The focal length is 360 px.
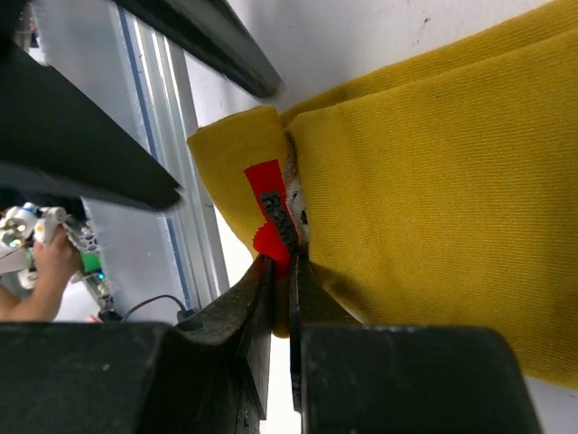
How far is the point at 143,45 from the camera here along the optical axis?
0.804ft

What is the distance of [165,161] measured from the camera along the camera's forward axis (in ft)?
0.870

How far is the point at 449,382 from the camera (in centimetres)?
3.1

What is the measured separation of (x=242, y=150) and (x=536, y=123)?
0.087m

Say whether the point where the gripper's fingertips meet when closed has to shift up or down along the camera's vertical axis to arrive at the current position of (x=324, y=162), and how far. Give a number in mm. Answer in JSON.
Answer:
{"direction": "up", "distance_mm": 36}

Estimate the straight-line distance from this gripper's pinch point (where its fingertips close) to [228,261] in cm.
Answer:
8.9

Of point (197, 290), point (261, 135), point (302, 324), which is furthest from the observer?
point (197, 290)

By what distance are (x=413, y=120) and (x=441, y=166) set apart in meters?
0.015

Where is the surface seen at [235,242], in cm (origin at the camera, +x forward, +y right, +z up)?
(21.5, -3.7, -1.7)

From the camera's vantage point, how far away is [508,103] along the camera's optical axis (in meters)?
0.079

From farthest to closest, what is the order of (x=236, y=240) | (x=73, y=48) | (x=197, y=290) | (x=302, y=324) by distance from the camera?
(x=73, y=48) → (x=197, y=290) → (x=236, y=240) → (x=302, y=324)

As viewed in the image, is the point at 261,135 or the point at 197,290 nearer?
the point at 261,135

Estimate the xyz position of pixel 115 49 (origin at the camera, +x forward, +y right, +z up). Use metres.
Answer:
(0.294, -0.152, 0.139)

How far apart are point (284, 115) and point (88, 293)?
831mm

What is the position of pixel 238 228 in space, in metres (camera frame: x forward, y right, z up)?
(0.131, -0.021, -0.005)

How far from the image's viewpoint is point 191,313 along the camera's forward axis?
0.963 feet

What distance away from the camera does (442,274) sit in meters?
0.102

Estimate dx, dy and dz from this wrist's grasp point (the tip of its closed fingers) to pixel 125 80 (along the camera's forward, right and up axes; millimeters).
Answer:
(138, -134, 129)

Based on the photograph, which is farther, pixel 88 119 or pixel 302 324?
pixel 88 119

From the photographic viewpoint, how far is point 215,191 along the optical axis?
129 mm

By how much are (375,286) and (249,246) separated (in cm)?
4.8

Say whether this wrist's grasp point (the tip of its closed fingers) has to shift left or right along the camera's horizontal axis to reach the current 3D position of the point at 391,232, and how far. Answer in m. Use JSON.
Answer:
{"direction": "right", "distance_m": 0.035}

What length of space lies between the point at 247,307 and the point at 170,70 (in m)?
0.188

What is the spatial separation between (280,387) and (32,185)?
0.179m

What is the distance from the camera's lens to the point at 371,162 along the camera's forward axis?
109mm

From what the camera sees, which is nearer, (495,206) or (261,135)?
(495,206)

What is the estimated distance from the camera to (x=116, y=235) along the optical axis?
0.488 metres
